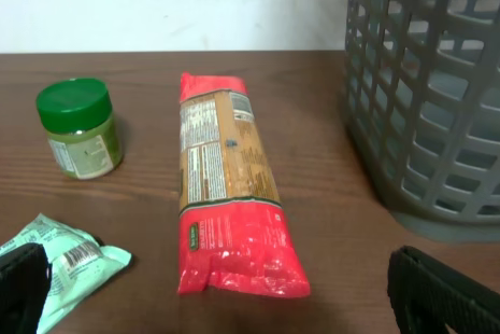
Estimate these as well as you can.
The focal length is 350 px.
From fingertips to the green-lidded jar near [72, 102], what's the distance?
267 mm
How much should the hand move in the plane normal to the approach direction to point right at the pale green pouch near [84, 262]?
left by 91 mm, down by 109 mm
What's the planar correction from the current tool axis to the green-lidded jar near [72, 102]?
left by 132 mm, down by 37 mm
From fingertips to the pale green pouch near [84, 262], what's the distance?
178 mm
